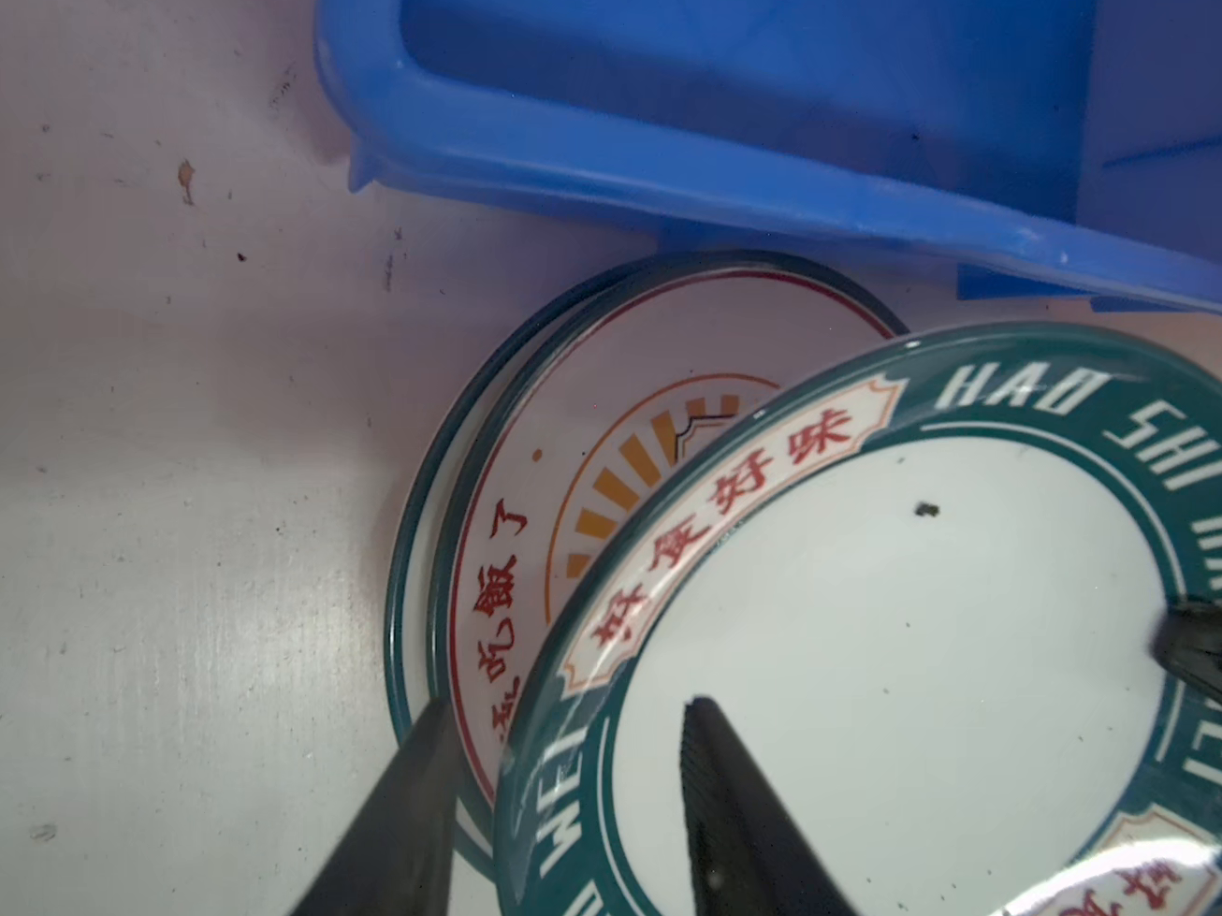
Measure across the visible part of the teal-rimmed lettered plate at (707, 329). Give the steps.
Physical size: about 15.5 cm
Edges: (430, 688), (788, 256)
Size in pixels = sqrt((788 - 430)^2 + (688 - 256)^2) = 561 px
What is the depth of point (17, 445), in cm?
15.8
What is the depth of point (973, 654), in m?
0.16
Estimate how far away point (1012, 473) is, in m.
0.14
